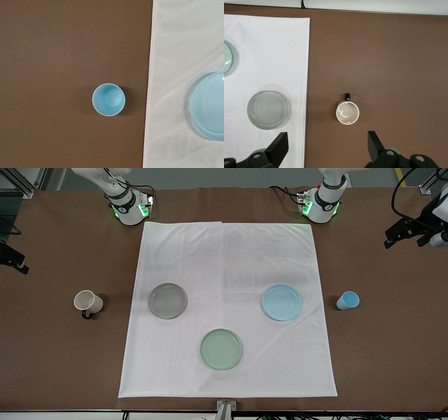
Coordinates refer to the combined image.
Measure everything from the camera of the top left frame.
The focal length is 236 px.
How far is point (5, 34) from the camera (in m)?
0.611
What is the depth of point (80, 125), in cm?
64.2
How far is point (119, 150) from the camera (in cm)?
65.0
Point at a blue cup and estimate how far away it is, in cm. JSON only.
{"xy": [109, 99], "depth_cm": 61.8}
